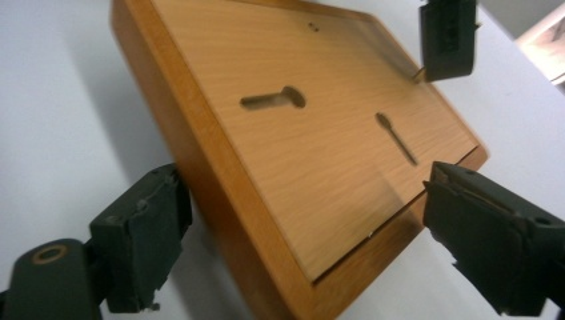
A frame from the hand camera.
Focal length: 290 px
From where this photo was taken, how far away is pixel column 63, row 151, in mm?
approx. 103 mm
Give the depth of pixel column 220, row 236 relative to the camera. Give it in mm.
approx. 76 mm
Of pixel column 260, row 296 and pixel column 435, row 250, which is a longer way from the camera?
pixel column 435, row 250
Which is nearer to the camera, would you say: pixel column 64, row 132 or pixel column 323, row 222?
pixel column 323, row 222
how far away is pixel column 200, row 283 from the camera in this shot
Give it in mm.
approx. 101 mm
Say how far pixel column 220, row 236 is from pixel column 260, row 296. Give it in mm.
approx. 18 mm
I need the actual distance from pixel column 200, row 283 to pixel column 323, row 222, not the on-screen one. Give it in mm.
approx. 54 mm
